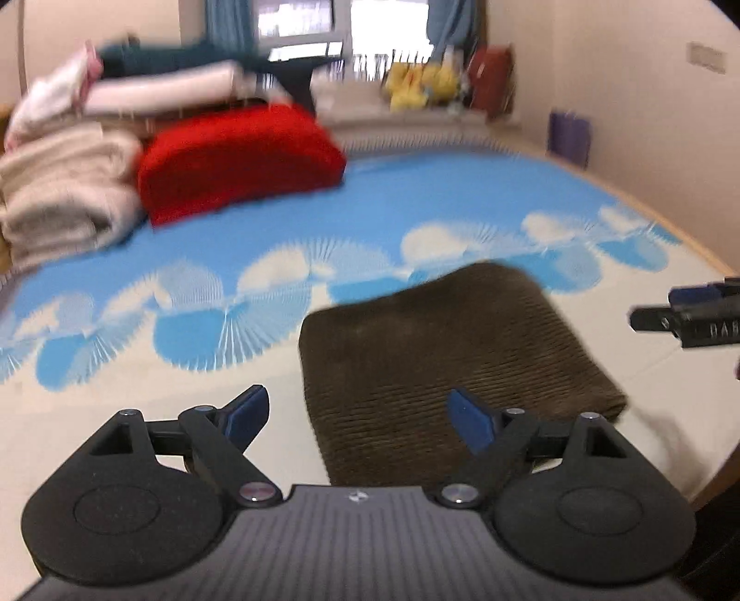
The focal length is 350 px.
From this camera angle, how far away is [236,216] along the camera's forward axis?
2.716ft

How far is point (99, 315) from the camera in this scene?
1.692 ft

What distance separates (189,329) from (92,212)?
55.9 cm

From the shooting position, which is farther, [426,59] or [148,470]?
[426,59]

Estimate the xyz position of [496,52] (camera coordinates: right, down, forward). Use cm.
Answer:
(61.6, -116.3, 115.4)

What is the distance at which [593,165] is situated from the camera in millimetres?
1214

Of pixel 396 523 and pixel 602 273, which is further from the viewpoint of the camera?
pixel 602 273

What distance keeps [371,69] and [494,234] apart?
1844 mm

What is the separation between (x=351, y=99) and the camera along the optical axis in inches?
54.13

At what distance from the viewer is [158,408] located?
14.25 inches

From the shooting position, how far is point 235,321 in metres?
0.493

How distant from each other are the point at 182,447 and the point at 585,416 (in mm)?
118

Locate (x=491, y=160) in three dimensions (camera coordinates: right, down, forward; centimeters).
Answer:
(49.5, -56.3, 116.2)

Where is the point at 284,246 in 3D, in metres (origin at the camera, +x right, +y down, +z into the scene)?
(-0.157, -0.125, 0.678)

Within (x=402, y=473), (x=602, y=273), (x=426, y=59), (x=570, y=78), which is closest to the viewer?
(x=402, y=473)

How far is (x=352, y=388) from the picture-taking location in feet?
1.043

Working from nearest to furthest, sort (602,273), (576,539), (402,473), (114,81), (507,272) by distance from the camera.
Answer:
(576,539) → (402,473) → (507,272) → (602,273) → (114,81)

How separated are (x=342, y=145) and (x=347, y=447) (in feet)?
4.279

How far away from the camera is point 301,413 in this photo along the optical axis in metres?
0.363

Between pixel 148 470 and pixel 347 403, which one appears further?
pixel 347 403

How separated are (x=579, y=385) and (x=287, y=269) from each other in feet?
1.623

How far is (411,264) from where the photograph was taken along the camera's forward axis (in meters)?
0.601

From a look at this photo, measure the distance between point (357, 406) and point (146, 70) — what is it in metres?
1.113
